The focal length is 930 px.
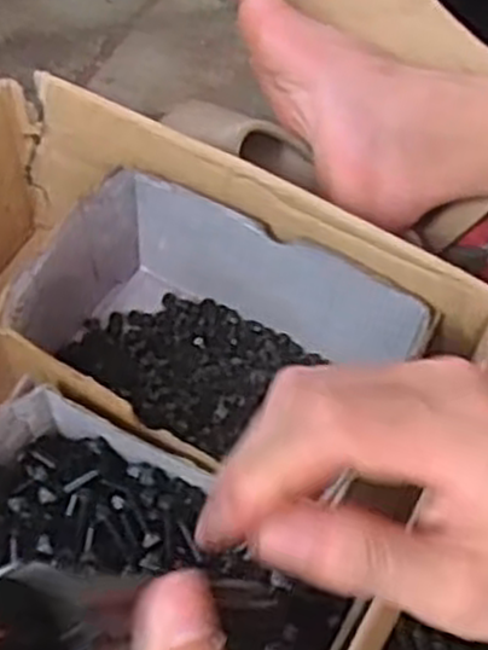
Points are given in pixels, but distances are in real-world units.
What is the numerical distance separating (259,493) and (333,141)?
400mm

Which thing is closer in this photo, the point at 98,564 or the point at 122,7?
the point at 98,564

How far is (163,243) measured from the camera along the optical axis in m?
0.610

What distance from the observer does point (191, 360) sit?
1.944 feet

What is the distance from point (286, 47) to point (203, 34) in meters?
0.178

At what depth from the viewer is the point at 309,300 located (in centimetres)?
56.8

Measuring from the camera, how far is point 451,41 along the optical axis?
2.057 ft

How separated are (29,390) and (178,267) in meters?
0.165

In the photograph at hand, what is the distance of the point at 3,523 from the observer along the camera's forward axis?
449 millimetres

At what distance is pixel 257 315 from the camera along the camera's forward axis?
606 mm

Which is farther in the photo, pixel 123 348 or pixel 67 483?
pixel 123 348

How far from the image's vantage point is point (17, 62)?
30.09 inches

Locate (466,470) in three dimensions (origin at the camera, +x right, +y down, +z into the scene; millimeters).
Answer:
(61, 40, 259)

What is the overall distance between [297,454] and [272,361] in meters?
0.350

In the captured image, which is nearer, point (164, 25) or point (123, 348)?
point (123, 348)

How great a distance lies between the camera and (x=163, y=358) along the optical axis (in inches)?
23.29

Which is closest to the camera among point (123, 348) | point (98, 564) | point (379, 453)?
point (379, 453)

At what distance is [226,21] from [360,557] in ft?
2.075

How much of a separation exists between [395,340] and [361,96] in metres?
0.170

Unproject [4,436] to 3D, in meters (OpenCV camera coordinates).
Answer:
(-0.122, 0.057, 0.473)

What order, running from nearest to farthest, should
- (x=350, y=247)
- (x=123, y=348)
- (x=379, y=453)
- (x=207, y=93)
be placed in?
(x=379, y=453) < (x=350, y=247) < (x=123, y=348) < (x=207, y=93)

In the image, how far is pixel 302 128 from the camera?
2.128 feet

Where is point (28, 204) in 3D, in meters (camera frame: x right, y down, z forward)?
(-0.146, -0.082, 0.627)
